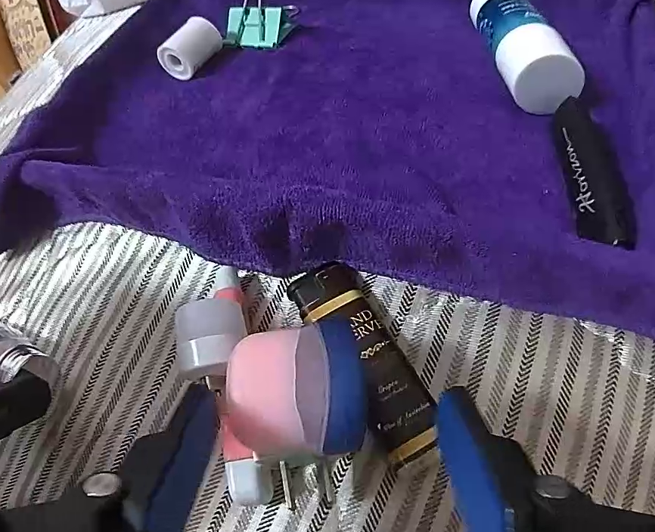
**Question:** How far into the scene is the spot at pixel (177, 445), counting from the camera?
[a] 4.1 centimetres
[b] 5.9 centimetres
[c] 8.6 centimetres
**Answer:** c

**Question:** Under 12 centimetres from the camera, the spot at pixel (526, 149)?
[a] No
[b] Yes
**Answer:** a

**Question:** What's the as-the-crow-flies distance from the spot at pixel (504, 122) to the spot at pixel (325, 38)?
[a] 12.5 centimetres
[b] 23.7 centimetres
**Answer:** a

